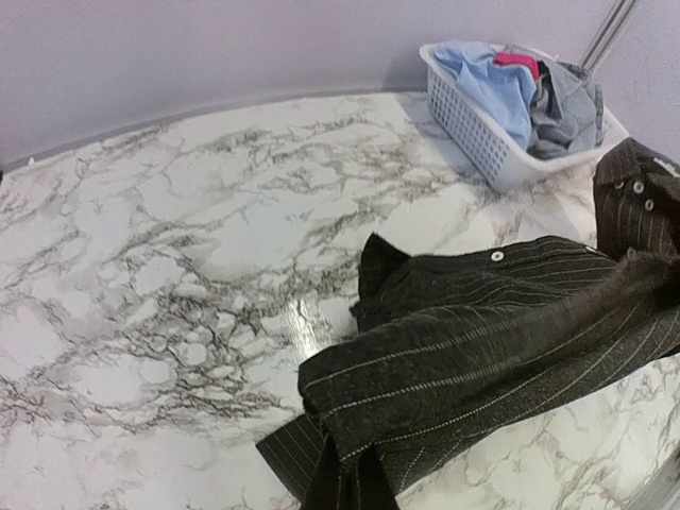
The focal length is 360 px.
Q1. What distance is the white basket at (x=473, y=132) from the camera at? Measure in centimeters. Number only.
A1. 44.4

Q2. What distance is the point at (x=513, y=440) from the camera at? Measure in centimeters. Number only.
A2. 31.5

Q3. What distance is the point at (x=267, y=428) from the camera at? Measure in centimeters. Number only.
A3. 29.3

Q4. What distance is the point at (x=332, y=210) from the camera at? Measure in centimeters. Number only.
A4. 41.4

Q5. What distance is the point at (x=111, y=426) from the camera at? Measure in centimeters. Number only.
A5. 26.4

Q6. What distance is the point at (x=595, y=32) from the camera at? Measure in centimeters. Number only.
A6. 54.3

